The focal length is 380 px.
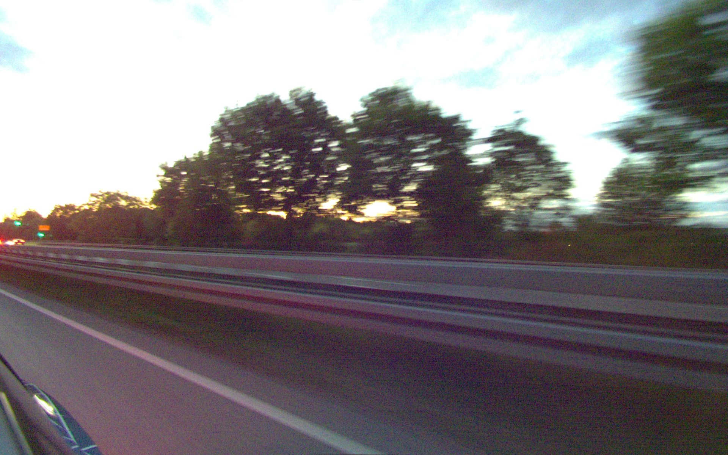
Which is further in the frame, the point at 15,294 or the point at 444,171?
the point at 444,171

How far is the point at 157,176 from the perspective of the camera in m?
46.0

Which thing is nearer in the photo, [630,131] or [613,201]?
[630,131]

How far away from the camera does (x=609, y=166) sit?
2759 cm

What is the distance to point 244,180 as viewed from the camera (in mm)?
30237

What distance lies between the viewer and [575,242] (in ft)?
58.6

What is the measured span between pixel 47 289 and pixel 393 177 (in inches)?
582

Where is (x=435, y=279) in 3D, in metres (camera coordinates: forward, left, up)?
(15.46, -3.15, -2.11)

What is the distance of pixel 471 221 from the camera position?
2169 cm

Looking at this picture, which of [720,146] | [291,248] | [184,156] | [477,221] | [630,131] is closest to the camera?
[720,146]

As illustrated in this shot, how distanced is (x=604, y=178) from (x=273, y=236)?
26845 mm

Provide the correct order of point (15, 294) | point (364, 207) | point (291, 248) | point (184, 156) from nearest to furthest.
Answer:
point (15, 294) → point (364, 207) → point (291, 248) → point (184, 156)

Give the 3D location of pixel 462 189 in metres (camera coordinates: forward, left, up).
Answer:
(21.36, -5.90, 2.02)

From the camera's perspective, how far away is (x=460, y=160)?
2158 centimetres

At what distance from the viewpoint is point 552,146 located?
18.9 m

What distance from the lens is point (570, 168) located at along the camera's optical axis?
1873 cm

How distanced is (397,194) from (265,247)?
16914 millimetres

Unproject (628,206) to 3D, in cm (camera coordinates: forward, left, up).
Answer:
(2827, -2021, 147)

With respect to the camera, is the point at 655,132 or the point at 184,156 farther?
the point at 184,156

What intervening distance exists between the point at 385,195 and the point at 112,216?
78.7 metres

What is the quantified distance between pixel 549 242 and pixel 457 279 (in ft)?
19.0

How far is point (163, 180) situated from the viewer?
4419cm

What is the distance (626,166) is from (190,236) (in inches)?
1668
